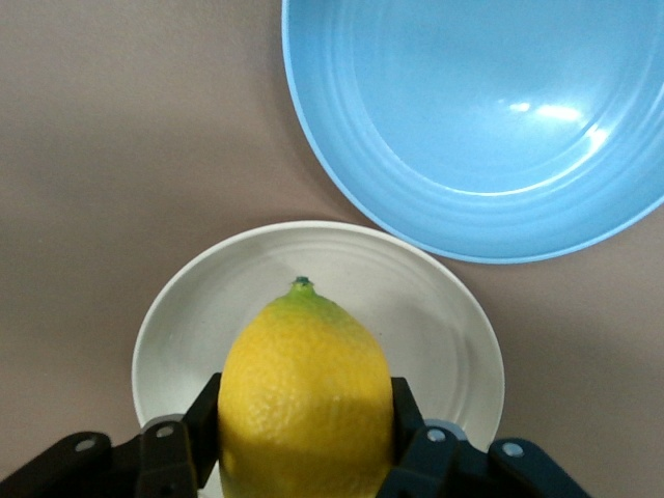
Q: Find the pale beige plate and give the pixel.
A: (441, 312)
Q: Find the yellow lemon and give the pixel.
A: (305, 374)
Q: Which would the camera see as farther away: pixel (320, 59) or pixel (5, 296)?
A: pixel (5, 296)
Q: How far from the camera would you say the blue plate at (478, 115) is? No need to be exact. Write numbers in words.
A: nineteen centimetres
